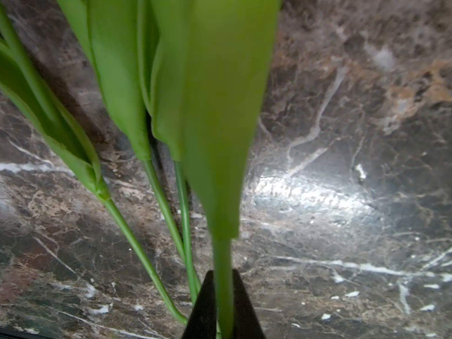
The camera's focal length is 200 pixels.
For the fingertips to meet the long green stem at <112, 208>, what sideways, vertical and forward/back shift is required?
6.3 cm left, then 1.6 cm up, then 3.1 cm forward

